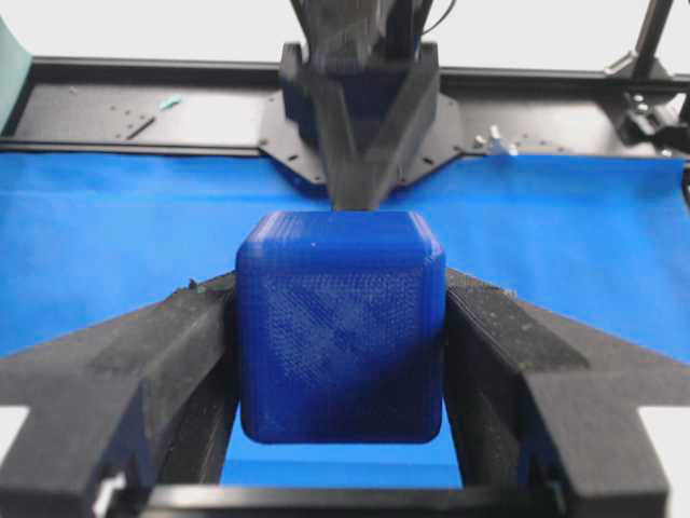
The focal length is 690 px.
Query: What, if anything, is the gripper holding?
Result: The gripper is holding a blue block between its black fingers.
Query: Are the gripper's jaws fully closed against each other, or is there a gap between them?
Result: There's a gap between them
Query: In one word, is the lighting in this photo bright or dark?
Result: Bright
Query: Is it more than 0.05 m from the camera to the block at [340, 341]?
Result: yep
